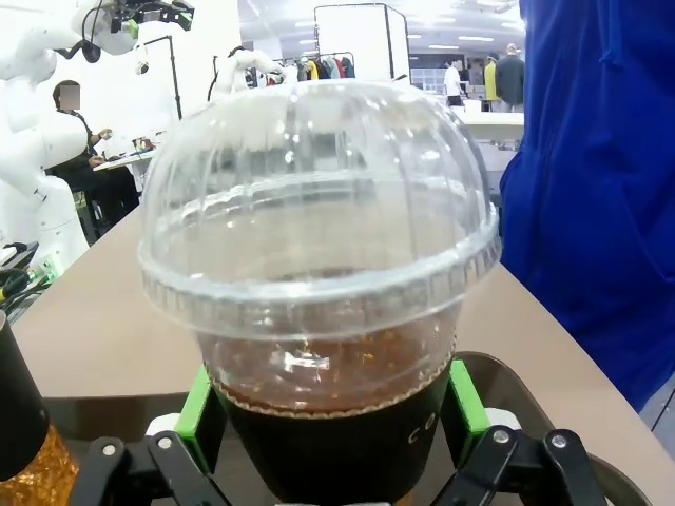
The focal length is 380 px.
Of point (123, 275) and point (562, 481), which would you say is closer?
point (562, 481)

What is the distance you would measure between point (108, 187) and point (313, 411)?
3.10 m

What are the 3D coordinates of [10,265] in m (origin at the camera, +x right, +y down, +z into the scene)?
(-0.932, 0.009, 0.798)

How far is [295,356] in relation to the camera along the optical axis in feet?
0.25

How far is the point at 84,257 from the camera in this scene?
53.7 cm

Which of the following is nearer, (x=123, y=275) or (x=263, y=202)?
(x=263, y=202)

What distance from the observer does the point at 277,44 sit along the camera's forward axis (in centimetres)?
463.8

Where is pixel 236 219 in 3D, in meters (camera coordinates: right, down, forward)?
(-0.022, -0.009, 0.080)

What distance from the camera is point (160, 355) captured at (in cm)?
29.5

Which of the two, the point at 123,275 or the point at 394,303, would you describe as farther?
the point at 123,275

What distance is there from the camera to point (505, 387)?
0.20 metres

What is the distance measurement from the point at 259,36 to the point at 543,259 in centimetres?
534.8

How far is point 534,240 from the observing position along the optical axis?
0.43 meters

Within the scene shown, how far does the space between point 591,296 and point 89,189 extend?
3145 millimetres

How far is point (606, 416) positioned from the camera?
18.8cm

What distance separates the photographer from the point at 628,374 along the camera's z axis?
0.35 metres

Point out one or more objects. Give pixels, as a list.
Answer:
- clear lidded cup (315,284)

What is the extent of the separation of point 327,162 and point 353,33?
5169 millimetres
